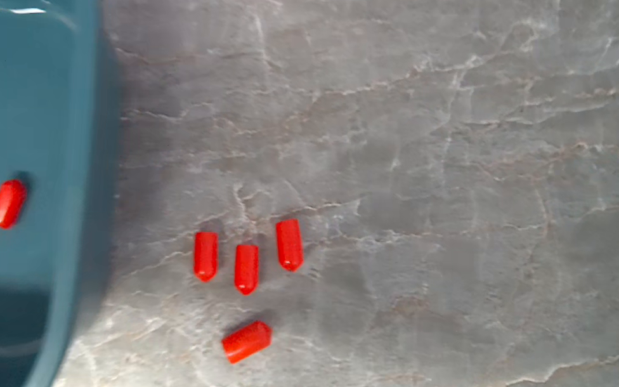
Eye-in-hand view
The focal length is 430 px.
Report the depth value at the surface at [326, 110]. I need it in cm. A rough figure will do. Write numbers in words.

Eighteen centimetres.

Report the depth value at the surface at [209, 217]. I need it in cm. A rough figure will do. Write numbers in words.

Seventeen centimetres.

Which of the two, the surface at [31, 280] or the surface at [408, 375], is further from the camera?

The surface at [408, 375].

Could you tell me how far apart the surface at [209, 217] and the surface at [326, 110] really are, in cm? A rough figure will do. Write numbers in words.

Six centimetres.

Give me the depth of the surface at [43, 293]. I need it in cm. A rough figure will do. Write numbers in words.

Fifteen centimetres.

